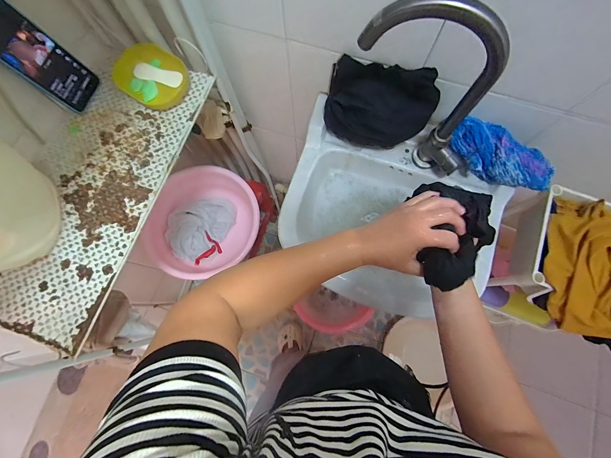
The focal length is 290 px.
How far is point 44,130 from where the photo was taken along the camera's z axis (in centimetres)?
53.1

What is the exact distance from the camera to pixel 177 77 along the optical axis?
21.58 inches

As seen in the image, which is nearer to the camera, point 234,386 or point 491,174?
point 234,386

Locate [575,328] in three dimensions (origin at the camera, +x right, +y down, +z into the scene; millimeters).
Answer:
(510, 188, 542)

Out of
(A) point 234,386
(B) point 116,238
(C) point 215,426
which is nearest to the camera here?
(C) point 215,426

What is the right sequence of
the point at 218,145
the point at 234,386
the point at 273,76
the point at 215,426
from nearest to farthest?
the point at 215,426 → the point at 234,386 → the point at 273,76 → the point at 218,145

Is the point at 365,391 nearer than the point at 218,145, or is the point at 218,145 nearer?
the point at 365,391

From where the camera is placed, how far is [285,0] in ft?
1.571

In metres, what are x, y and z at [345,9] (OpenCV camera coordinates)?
(0.063, -0.352, 0.459)

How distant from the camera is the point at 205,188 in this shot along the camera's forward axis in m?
0.978

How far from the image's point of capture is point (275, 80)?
2.224 ft

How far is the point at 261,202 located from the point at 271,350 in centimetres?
72.0

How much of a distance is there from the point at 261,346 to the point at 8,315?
1052 mm

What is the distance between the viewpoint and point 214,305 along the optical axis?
0.924ft

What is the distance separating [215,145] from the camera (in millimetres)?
1039

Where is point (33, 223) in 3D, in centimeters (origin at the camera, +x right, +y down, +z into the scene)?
(-42.3, -0.8, 44.6)

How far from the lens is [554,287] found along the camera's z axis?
530 millimetres

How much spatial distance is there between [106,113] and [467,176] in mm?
744

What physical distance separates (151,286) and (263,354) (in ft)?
1.935

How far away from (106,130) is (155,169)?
13.5 centimetres

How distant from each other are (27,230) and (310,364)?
1.604 ft

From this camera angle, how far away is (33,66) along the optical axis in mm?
468

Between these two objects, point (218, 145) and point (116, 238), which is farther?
point (218, 145)
